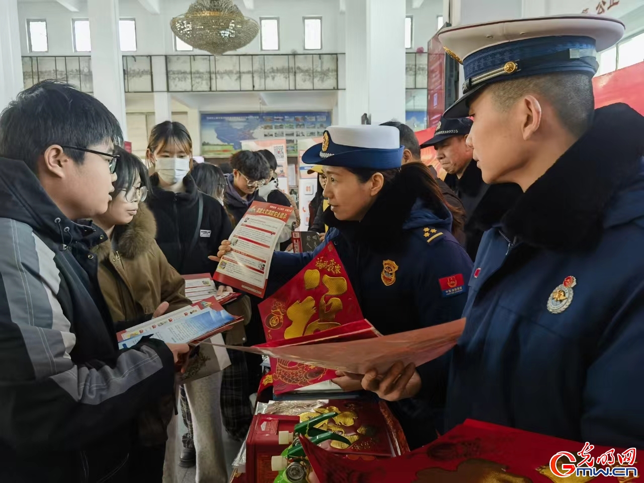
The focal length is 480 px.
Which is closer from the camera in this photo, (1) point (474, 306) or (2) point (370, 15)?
(1) point (474, 306)

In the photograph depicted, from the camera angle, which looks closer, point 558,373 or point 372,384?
point 558,373

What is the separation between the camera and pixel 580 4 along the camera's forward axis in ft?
9.21

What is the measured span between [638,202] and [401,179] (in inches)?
43.1

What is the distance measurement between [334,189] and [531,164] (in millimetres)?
1031

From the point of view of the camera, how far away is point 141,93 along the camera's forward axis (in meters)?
14.8

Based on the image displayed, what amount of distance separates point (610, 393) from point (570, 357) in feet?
0.28

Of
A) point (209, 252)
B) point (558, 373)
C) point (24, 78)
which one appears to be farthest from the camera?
point (24, 78)

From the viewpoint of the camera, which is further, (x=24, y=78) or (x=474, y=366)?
(x=24, y=78)

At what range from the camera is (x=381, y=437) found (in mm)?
1384

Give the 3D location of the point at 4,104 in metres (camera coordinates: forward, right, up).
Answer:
(4.47, -2.94, 1.27)

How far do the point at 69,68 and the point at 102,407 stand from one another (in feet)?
54.4

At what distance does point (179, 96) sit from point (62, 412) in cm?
1563

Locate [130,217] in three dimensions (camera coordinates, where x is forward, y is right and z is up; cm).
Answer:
(208, -82, 10)

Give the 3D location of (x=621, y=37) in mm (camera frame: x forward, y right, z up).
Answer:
(993, 616, 420)

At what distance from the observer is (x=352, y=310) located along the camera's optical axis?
62.4 inches

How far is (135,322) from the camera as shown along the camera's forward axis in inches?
64.8

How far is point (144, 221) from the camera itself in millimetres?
2174

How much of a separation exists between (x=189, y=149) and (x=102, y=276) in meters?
1.24

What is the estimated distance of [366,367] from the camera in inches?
34.9

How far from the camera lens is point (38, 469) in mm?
1105

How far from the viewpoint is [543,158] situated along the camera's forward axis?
978mm

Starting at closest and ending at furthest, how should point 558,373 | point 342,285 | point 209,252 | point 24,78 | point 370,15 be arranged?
point 558,373 → point 342,285 → point 209,252 → point 370,15 → point 24,78
